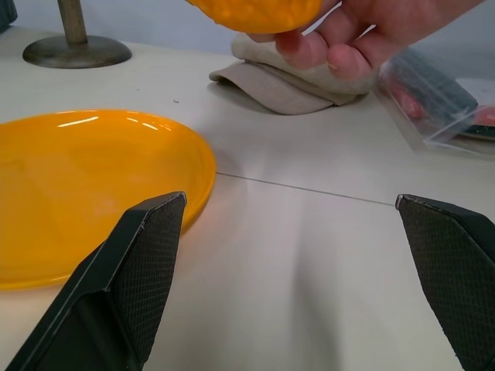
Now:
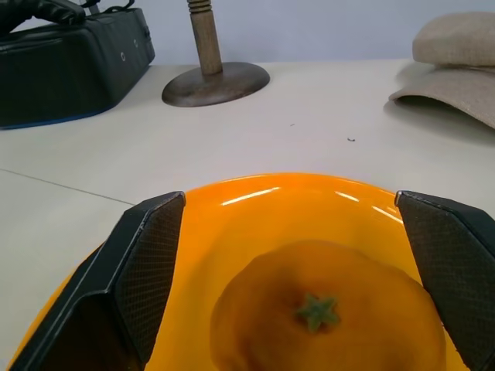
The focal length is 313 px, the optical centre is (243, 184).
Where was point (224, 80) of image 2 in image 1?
[88, 50]
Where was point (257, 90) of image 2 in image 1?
[118, 62]
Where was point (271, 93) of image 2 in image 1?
[129, 67]
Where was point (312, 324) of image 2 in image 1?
moved
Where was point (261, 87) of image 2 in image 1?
[122, 61]
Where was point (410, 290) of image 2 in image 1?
moved
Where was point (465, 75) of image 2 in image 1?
[252, 68]
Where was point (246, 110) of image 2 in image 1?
[104, 76]
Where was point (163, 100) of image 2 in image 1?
[24, 58]
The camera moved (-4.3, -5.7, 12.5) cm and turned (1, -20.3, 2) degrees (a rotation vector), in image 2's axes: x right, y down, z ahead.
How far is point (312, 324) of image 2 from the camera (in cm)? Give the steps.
In image 1: it moved, so can't triangulate
Depth by eye ≈ 10.4 cm
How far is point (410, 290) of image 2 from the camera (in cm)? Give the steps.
In image 1: it moved, so can't triangulate
Depth by eye ≈ 9.5 cm
